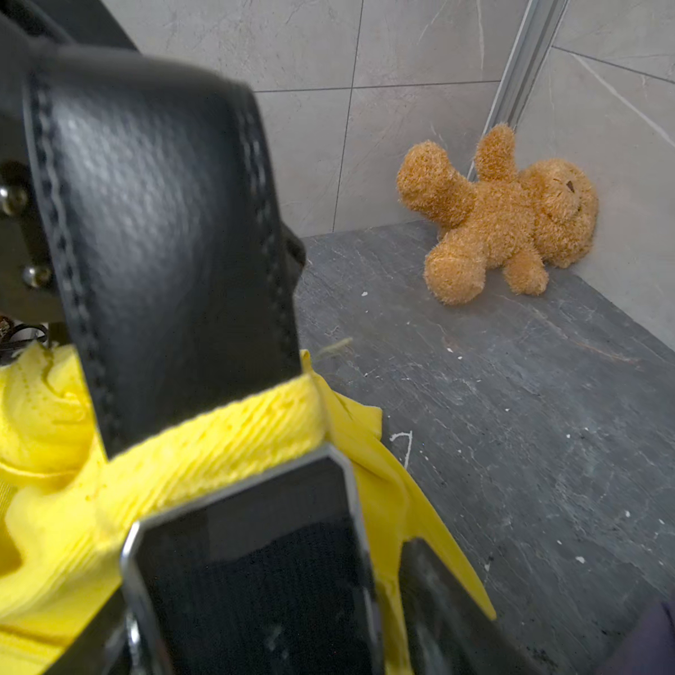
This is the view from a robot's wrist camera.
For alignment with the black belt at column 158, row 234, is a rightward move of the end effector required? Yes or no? no
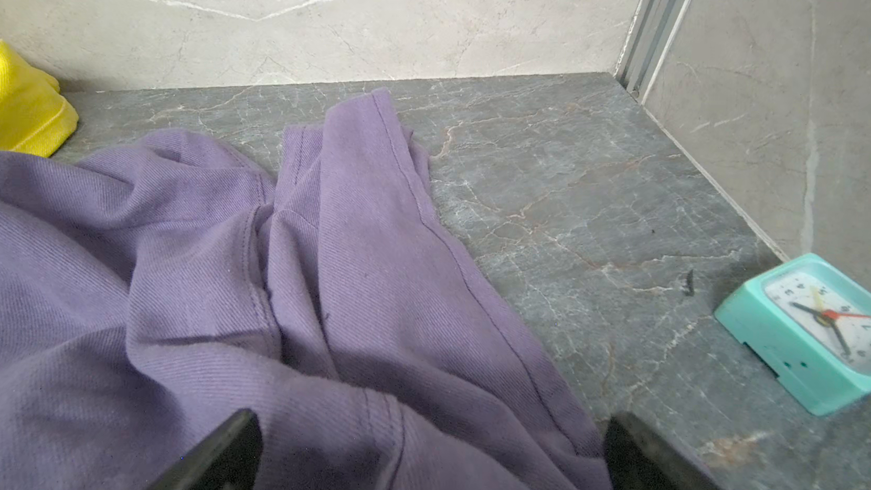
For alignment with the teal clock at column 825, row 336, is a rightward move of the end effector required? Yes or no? yes
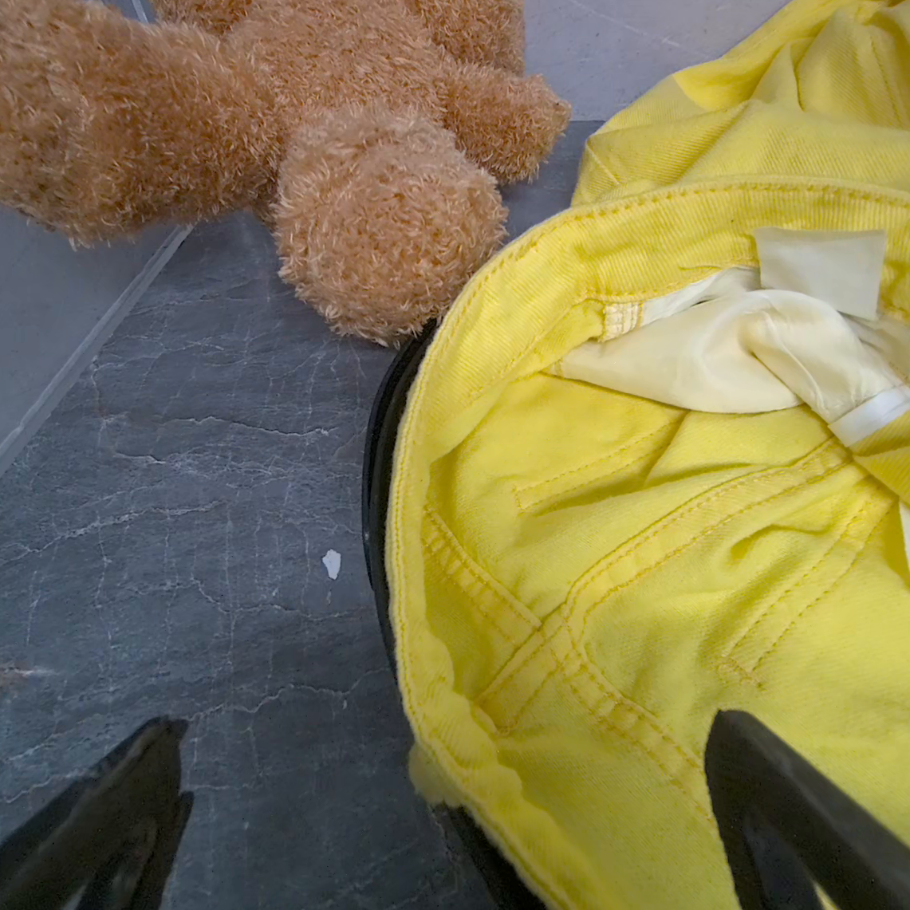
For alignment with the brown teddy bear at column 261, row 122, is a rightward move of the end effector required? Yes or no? no
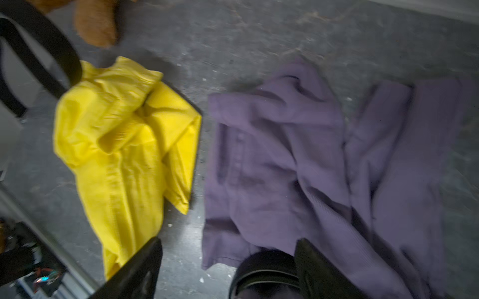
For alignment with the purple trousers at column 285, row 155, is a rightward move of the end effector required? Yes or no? yes
